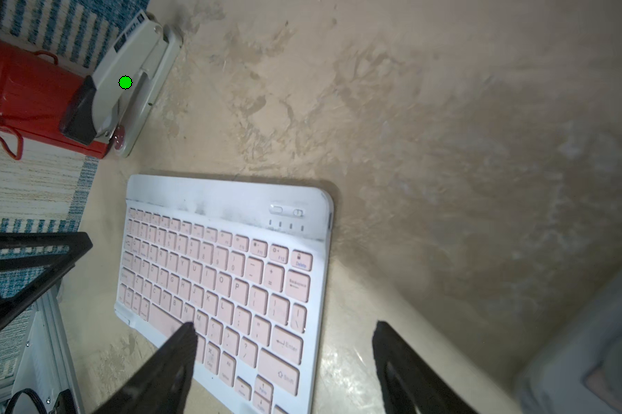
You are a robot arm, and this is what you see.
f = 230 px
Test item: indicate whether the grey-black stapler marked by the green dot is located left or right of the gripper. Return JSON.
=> {"result": "left"}
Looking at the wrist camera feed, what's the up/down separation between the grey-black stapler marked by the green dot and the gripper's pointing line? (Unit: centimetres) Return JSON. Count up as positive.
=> {"up_cm": 8.7}
